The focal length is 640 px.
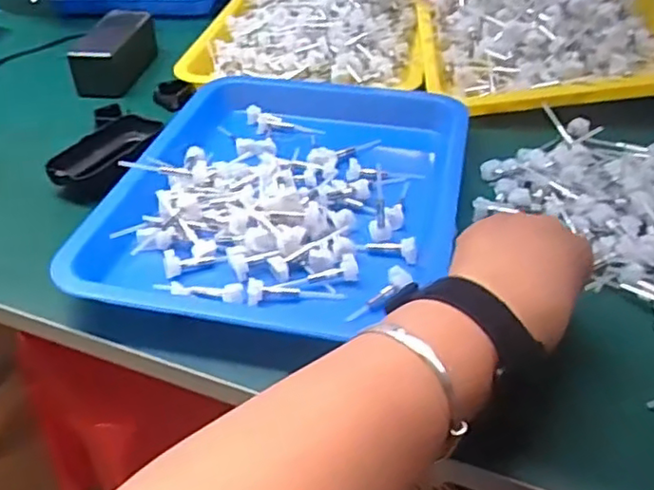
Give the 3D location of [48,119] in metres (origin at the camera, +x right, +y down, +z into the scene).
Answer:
(-0.290, -0.131, 0.664)

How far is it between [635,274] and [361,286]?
0.186 meters

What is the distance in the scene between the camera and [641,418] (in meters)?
0.368

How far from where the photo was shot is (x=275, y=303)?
0.437 metres

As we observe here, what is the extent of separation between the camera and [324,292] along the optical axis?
44.4cm

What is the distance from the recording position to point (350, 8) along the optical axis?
75.1 cm

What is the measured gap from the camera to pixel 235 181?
20.86 inches

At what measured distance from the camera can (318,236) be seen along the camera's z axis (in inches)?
18.93

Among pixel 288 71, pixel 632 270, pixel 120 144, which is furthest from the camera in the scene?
pixel 288 71

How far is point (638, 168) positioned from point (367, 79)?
28.2 centimetres

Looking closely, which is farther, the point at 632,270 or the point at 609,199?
the point at 609,199

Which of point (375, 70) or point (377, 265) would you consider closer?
point (377, 265)

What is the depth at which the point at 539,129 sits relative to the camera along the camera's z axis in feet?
1.924

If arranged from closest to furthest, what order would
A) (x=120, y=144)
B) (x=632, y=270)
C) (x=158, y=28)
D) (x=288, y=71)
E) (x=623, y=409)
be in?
(x=623, y=409)
(x=632, y=270)
(x=120, y=144)
(x=288, y=71)
(x=158, y=28)

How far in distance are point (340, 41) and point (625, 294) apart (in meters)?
0.403

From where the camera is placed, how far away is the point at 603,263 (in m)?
0.449

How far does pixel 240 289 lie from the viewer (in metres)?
0.437

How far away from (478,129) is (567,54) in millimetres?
113

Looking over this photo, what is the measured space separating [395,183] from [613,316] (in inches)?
8.22

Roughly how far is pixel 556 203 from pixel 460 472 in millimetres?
240

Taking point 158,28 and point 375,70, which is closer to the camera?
point 375,70

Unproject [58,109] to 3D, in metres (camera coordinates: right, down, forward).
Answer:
(-0.286, -0.144, 0.680)

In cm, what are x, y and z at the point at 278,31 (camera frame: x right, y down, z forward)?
(-5.4, -23.4, 70.3)
